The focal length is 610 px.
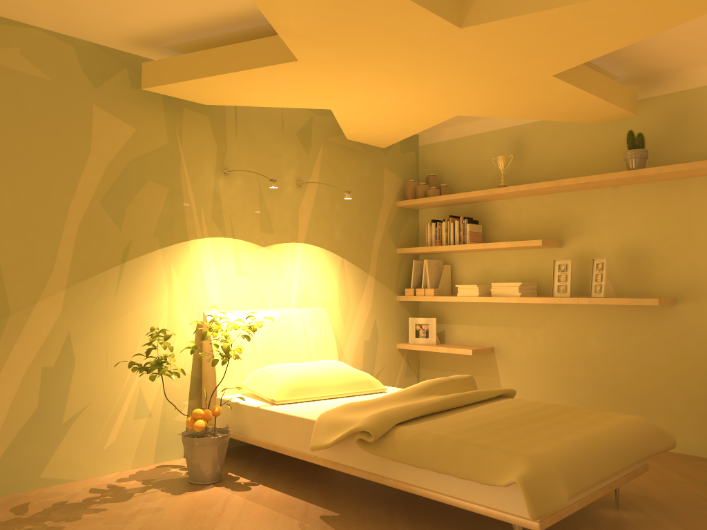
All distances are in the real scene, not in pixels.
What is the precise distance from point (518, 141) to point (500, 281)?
1.09 m

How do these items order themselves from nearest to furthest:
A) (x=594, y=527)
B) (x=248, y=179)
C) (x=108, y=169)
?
(x=594, y=527), (x=108, y=169), (x=248, y=179)

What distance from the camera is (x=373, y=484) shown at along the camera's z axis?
10.6 feet

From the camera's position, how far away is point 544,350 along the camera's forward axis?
4524 mm

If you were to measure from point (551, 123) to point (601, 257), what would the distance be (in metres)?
1.07

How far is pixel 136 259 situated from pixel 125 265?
0.24 ft

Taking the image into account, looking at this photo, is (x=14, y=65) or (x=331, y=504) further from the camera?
(x=14, y=65)

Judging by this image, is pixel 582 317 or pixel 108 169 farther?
pixel 582 317

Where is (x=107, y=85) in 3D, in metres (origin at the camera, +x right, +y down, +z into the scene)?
(-1.39, -1.02, 3.46)

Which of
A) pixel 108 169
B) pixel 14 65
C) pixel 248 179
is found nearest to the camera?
pixel 14 65

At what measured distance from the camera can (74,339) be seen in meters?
3.30

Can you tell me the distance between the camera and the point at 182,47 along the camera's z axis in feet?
11.4

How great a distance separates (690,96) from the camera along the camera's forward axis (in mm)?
3869

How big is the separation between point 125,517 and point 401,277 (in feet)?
9.93

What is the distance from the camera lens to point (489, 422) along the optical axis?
9.10 ft

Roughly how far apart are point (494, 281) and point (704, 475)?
1964 millimetres

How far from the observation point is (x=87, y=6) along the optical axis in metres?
2.98

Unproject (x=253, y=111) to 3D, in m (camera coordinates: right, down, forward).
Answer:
(-0.68, -1.04, 4.16)

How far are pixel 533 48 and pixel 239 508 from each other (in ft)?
8.38

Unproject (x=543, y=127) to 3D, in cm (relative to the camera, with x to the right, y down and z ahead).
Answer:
(142, -103, 459)

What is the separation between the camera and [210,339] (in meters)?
3.73

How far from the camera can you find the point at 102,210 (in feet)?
11.2

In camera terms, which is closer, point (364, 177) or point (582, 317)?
point (582, 317)
